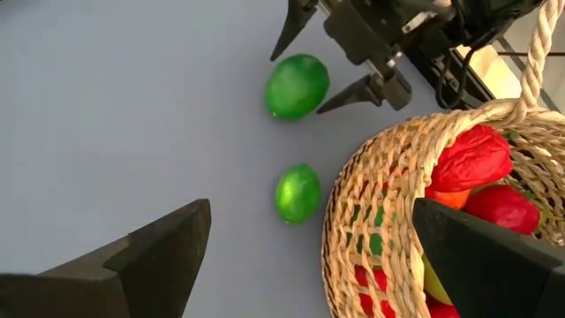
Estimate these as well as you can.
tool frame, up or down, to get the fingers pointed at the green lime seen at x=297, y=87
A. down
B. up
B
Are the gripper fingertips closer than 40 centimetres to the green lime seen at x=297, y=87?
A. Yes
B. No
A
